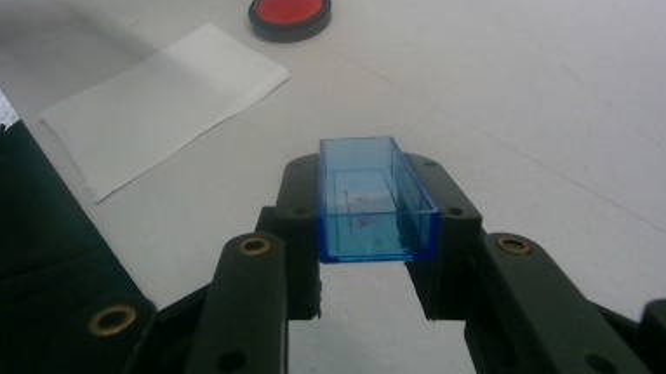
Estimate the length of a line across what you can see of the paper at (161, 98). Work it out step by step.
True size ≈ 14.7 cm
Edges: (71, 156), (244, 47)
Size in the image = √((244 − 71)² + (156 − 47)²) = 204 px
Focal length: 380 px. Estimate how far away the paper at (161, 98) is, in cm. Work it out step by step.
Depth = focal length × true size / size in the image = 380 × 14.7 / 204 = 27.4 cm
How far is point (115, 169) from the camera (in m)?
0.24
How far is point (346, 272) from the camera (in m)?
0.19
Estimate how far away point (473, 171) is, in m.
0.22
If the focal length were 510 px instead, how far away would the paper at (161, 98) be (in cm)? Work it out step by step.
Depth = focal length × true size / size in the image = 510 × 14.7 / 204 = 36.8 cm
